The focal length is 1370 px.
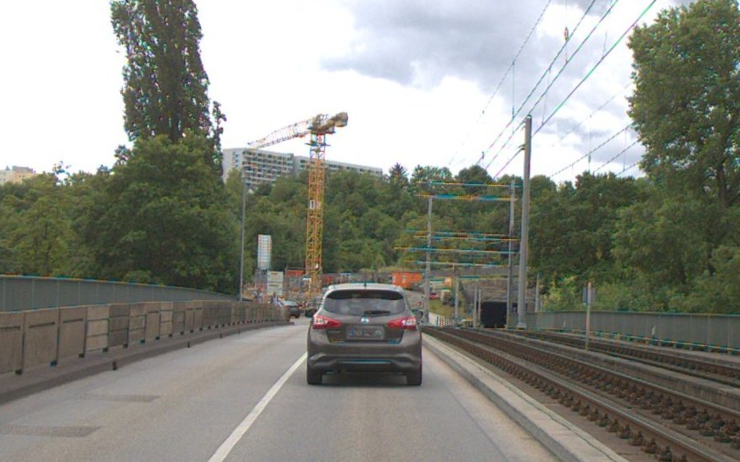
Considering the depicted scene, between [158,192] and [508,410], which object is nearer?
[508,410]

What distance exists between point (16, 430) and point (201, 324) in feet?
84.3

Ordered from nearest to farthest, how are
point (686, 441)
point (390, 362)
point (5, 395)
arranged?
point (686, 441), point (5, 395), point (390, 362)

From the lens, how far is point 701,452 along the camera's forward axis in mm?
13617

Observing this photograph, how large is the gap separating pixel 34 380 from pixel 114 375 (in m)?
4.04

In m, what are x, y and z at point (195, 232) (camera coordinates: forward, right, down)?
(78.92, -9.99, 0.09)

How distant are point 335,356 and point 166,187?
60988mm

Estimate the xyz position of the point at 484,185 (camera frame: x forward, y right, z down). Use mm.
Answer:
(79469, 6681, -2542)

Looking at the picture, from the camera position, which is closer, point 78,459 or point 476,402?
point 78,459

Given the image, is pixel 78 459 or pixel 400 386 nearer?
pixel 78 459

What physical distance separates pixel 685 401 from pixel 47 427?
896 cm

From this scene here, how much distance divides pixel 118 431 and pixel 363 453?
9.61 ft

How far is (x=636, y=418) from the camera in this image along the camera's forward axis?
17.2m

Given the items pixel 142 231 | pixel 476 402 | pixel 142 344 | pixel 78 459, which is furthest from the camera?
pixel 142 231

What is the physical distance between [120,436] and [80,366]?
26.6 feet

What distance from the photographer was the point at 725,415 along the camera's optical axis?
1651 centimetres

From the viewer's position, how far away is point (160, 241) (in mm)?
78275

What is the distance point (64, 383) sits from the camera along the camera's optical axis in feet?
63.9

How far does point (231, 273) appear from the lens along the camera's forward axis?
79403 mm

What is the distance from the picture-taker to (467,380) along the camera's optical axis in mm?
22280

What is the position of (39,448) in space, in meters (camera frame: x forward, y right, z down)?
(12.21, -2.94, 1.84)

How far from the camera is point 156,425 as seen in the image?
561 inches

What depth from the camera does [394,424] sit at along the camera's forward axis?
14.8m
